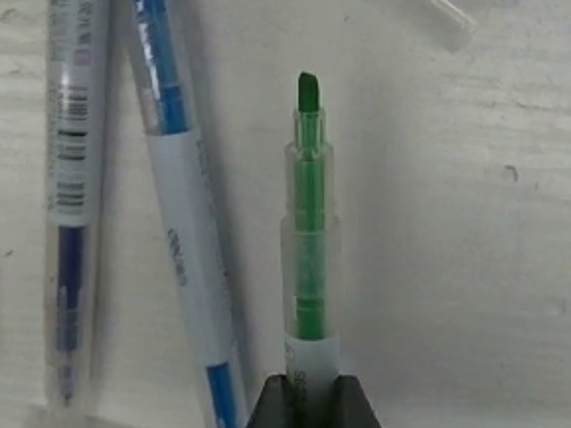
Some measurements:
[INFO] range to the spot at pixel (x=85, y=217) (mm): 152
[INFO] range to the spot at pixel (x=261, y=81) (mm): 143
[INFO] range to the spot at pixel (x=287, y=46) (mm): 141
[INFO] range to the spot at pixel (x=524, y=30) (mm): 136
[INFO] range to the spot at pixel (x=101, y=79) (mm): 143
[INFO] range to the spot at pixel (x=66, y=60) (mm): 140
